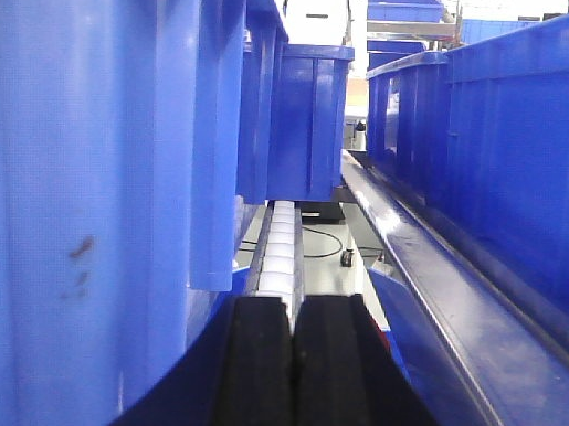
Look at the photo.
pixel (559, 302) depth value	0.316 m
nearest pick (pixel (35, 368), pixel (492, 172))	Pixel (35, 368)
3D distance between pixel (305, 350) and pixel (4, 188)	0.106 m
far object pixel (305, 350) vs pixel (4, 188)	Pixel (4, 188)
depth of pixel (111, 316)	0.179 m
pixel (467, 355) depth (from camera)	0.270 m
